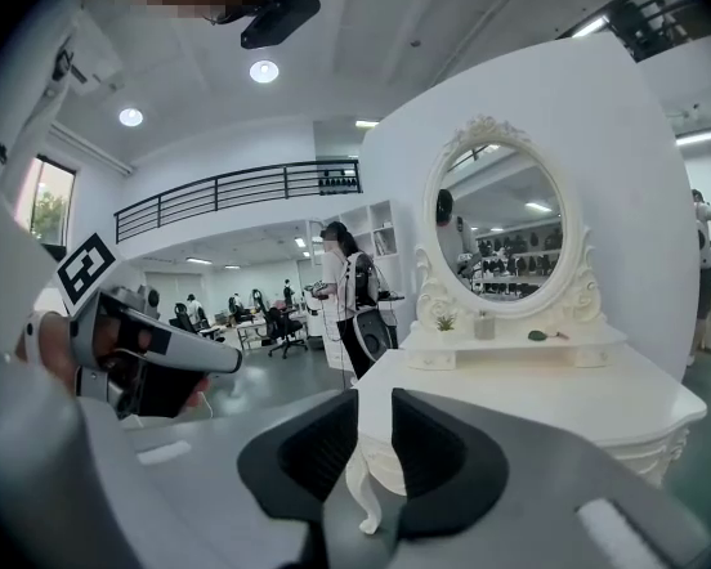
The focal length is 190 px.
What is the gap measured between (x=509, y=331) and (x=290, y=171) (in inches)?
187.18

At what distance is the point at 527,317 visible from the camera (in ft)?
1.625

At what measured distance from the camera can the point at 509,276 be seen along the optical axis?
1.857ft

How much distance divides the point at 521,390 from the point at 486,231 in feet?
1.731

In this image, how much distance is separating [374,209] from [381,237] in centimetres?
35.5

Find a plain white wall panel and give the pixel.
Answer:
(633,158)

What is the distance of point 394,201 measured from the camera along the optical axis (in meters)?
2.057

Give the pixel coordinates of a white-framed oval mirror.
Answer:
(510, 228)

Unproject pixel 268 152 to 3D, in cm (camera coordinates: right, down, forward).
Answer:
(-199.5, -297.5, 378.6)

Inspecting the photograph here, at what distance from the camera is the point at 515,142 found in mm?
446

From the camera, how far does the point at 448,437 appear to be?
0.184 feet

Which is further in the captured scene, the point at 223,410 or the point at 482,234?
the point at 223,410

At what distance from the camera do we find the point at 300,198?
3.892 metres

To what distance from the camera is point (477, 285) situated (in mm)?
612

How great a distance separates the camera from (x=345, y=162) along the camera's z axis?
4074 mm

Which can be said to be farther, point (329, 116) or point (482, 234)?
point (329, 116)

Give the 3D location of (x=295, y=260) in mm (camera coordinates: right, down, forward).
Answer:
(-1746, -696, 5575)

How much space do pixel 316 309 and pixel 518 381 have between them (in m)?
2.833

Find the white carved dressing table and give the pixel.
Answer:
(542,408)

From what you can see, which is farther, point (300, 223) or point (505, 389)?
point (300, 223)
